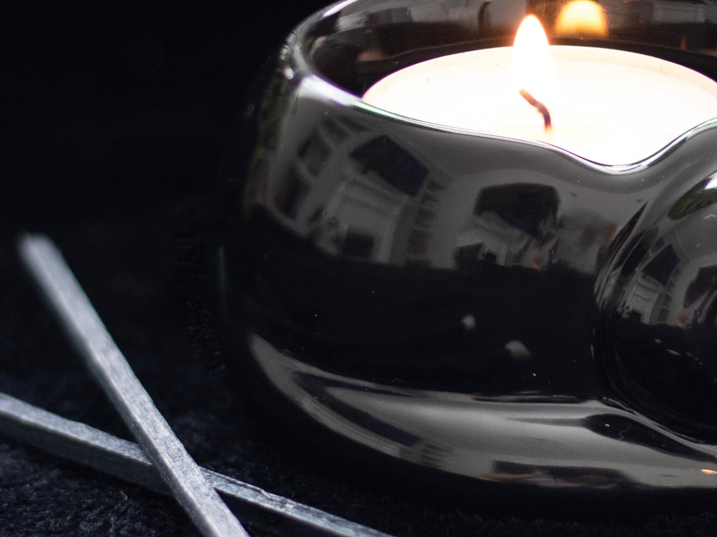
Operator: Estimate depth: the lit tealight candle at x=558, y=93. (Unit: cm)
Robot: Somewhere near 23.1 cm.
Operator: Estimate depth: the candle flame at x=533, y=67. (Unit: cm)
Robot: Somewhere near 22.2 cm.
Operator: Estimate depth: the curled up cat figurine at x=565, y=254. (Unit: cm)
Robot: Somewhere near 19.9 cm.
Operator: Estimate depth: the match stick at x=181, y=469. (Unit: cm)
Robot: Somewhere near 21.4 cm.
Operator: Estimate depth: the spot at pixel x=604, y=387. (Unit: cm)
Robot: Somewhere near 20.4 cm.
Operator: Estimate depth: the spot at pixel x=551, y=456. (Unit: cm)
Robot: Somewhere near 20.3 cm.
